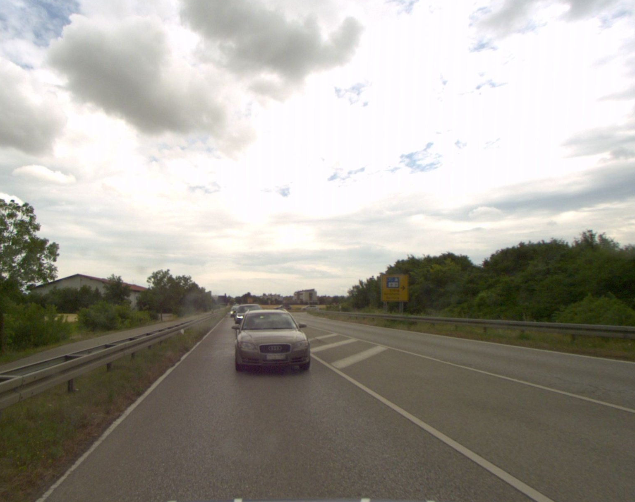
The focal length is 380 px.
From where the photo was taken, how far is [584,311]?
561 inches

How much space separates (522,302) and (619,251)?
5.75 metres

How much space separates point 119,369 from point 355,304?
1953 inches

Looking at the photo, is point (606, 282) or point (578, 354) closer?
point (578, 354)

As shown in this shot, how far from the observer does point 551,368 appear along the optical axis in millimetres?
9795

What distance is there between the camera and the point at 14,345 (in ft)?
45.3

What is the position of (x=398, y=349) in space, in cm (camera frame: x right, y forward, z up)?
(267, 1354, -346)

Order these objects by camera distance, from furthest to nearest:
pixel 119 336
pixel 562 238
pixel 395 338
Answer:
pixel 562 238
pixel 119 336
pixel 395 338

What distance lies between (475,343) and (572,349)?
3436mm

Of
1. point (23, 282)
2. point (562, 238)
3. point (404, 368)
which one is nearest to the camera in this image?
point (404, 368)

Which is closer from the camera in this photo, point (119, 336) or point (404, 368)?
point (404, 368)

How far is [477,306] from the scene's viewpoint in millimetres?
32216

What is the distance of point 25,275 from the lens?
12.2m

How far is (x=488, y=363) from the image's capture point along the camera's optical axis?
1047 cm

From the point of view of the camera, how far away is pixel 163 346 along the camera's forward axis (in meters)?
12.9

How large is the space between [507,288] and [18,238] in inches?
1238

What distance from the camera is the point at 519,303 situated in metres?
29.6

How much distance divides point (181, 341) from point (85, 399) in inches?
376

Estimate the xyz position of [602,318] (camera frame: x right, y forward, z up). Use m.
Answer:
(8.87, 14.15, -2.37)

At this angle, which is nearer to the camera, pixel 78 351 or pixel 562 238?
pixel 78 351

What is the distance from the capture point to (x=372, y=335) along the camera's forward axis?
19.1 m

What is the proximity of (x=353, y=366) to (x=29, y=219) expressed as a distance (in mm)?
13309

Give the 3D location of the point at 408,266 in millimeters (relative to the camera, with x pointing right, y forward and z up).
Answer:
(9116, 43725, -1986)
